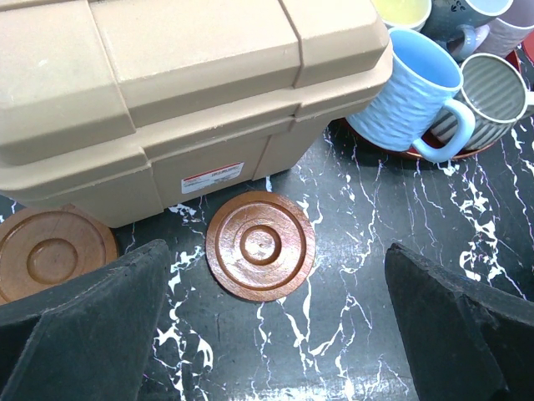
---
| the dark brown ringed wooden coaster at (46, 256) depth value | 12.8 in. |
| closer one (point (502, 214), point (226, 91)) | Point (226, 91). |
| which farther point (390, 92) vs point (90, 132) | Point (390, 92). |
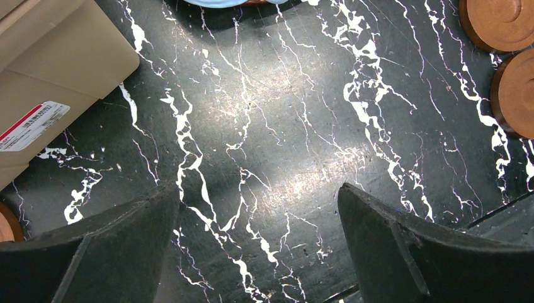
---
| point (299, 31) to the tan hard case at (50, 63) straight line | 9.0 in. |
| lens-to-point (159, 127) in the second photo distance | 11.1 in. |
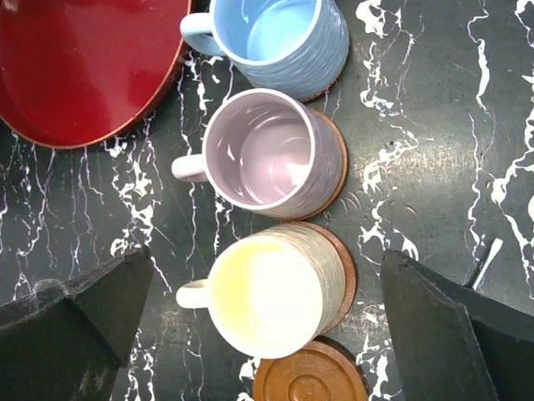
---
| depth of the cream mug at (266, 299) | 12.9 in. |
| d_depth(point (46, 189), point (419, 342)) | 15.5 in. |
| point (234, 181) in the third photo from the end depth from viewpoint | 13.9 in. |
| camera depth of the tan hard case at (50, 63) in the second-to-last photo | 6.6 in. |
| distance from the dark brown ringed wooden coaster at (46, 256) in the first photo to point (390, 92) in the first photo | 13.6 in. |
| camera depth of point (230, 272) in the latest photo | 12.6 in. |
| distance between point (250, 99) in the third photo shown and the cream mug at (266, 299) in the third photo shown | 6.2 in. |
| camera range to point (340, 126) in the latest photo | 15.0 in. |
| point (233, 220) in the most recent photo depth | 16.3 in. |
